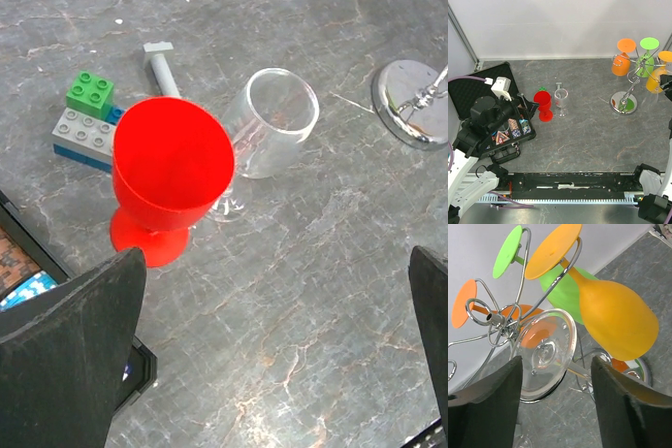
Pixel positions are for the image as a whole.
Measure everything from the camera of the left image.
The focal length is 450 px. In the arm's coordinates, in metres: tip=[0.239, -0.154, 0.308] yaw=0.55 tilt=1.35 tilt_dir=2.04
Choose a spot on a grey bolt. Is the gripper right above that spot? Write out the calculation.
Grey bolt: at (163, 64)
Spot straight below the gripper: (164, 357)
Offset right in the picture ≈ -0.038 m
Offset up in the picture ≈ 0.299 m
Picture right, in the arm's axes = (cos(yaw), sin(yaw)) = (cos(0.55), sin(0.55)) = (0.853, 0.523)
Picture up, in the arm's axes = (-sin(yaw), cos(yaw)) = (-0.523, 0.853)
Move = offset right · picture right + offset up · picture up = -0.038 · (0.853, 0.523) + 0.299 · (-0.523, 0.853) = (-0.189, 0.235) m
Goal = tip + move = (0.239, -0.154) + (-0.189, 0.235) = (0.050, 0.081) m
Length of the move = √((-0.189)² + 0.235²) = 0.302 m
Lined up (within 0.02 m)? 0.302 ≥ 0.02, so no
